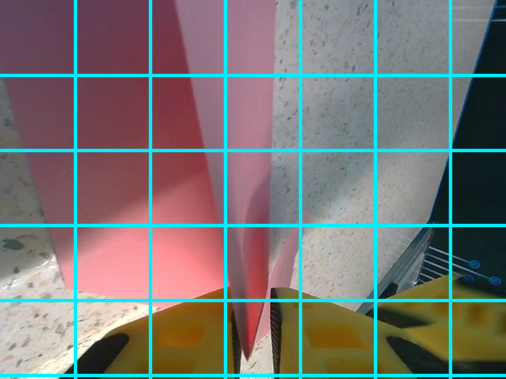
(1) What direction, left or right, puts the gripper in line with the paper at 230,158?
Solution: That's left.
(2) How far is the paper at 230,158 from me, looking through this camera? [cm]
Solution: It's roughly 13cm from the lens.
